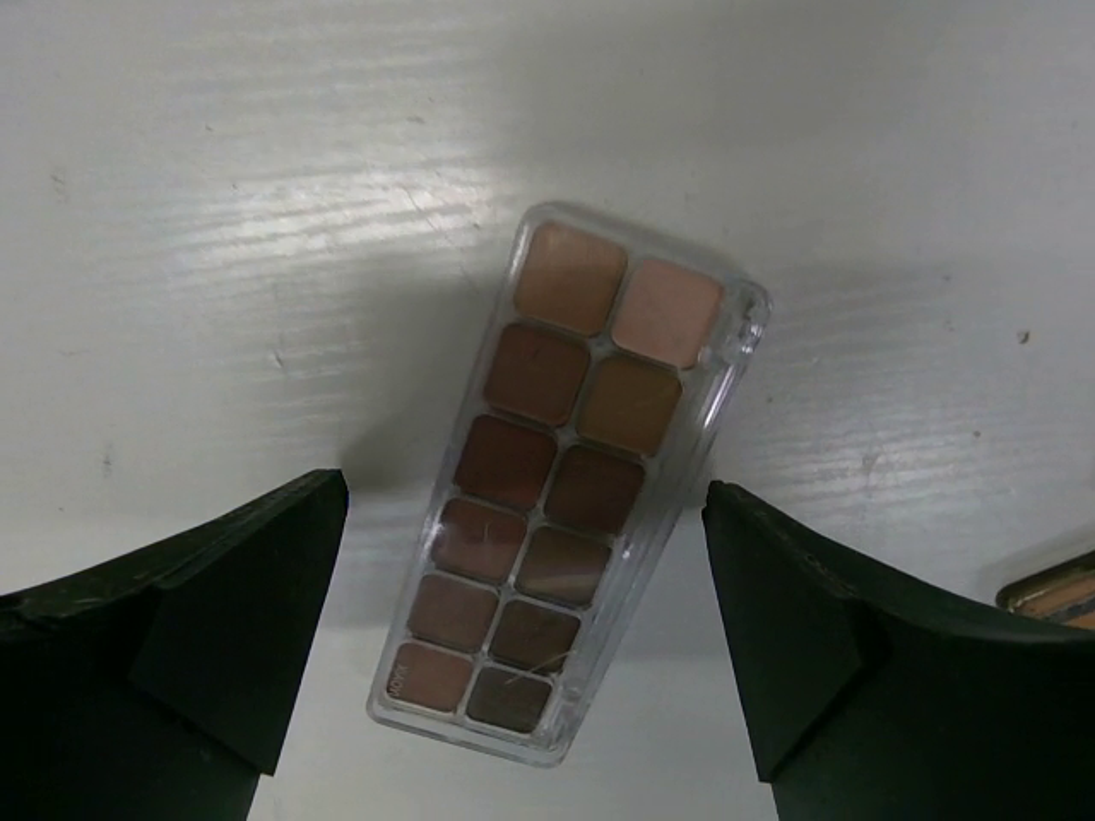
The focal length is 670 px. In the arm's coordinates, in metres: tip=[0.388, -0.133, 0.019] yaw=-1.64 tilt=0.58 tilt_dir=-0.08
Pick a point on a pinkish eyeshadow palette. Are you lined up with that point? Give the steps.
Pinkish eyeshadow palette: pixel (565, 488)
Going straight down, the gripper lands at: (520, 489)
Offset right in the picture ≈ 0.011 m
Offset up in the picture ≈ 0.001 m
Picture right, in the arm's axes = (cos(yaw), sin(yaw)) = (cos(-1.64), sin(-1.64)) = (-0.069, -0.998)
Picture up, in the arm's axes = (-sin(yaw), cos(yaw)) = (0.998, -0.069)
Move = offset right · picture right + offset up · picture up = 0.011 · (-0.069, -0.998) + 0.001 · (0.998, -0.069) = (0.000, -0.011) m
Target = tip + move = (0.388, -0.133) + (0.000, -0.011) = (0.388, -0.144) m
Distance to move = √(0.000² + (-0.011)²) = 0.011 m
Lined up (within 0.02 m)? 0.011 < 0.02, so yes
